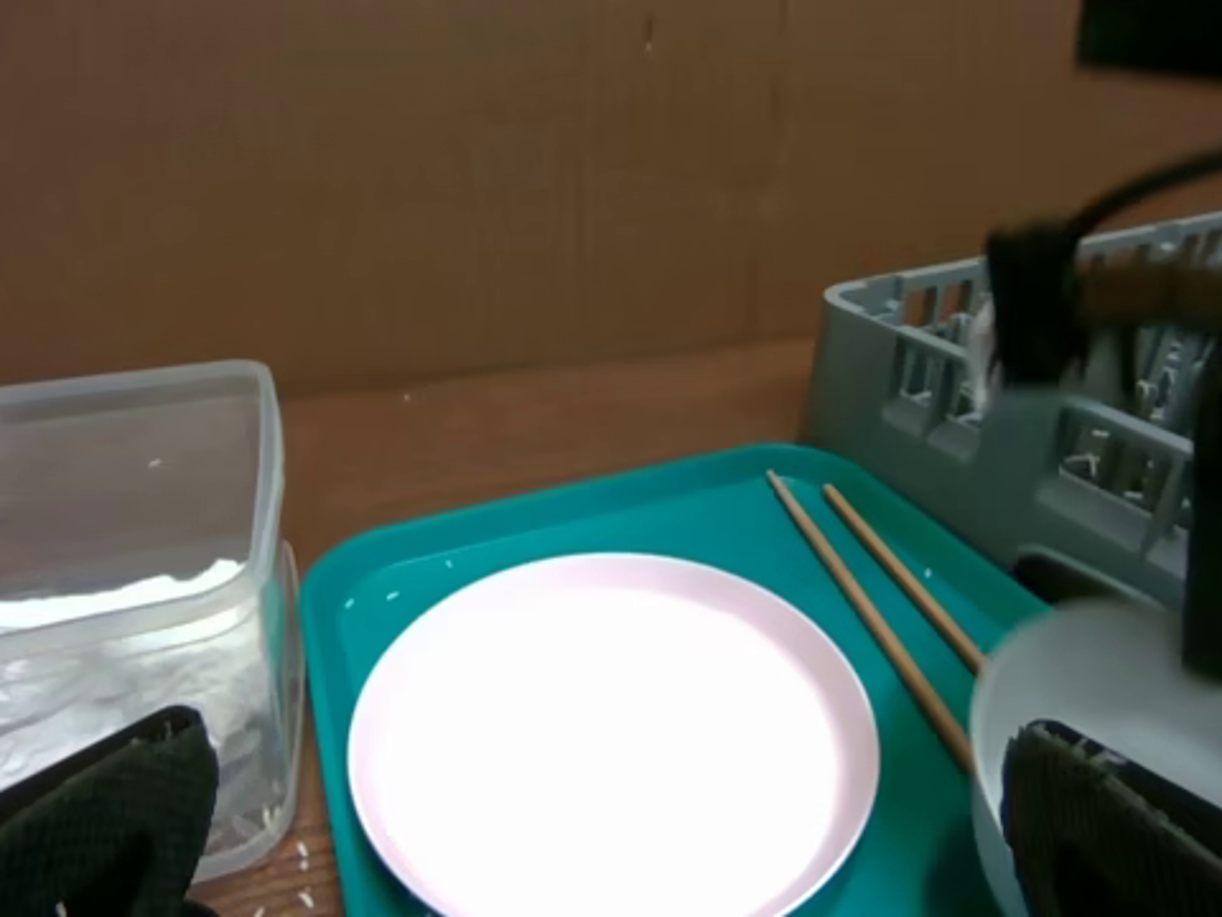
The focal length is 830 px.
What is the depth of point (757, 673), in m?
0.333
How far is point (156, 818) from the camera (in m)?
0.084
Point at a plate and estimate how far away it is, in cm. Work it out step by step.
Position in the image: (614, 750)
Edges: (350, 734), (877, 734)
Apparent span = 877 - 350 = 527 px
Actual span ~ 18.5 cm
Depth = focal length * actual span / apparent span = 830 * 18.5 / 527 = 29.1 cm
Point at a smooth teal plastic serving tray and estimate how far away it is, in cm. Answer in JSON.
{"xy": [693, 508], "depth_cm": 45.3}
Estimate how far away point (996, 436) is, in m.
0.386
